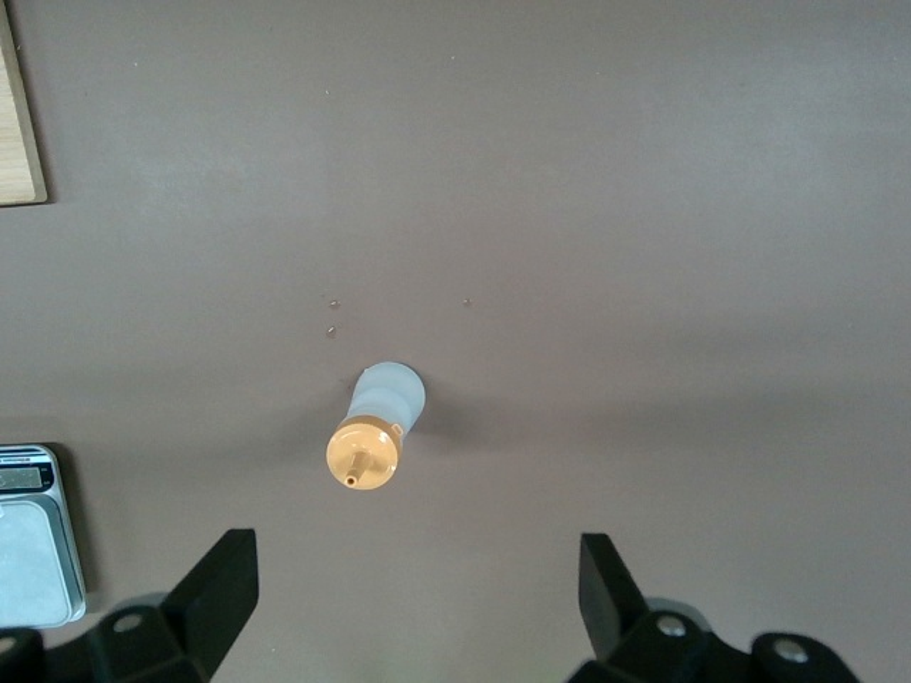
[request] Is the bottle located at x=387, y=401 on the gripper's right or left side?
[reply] left
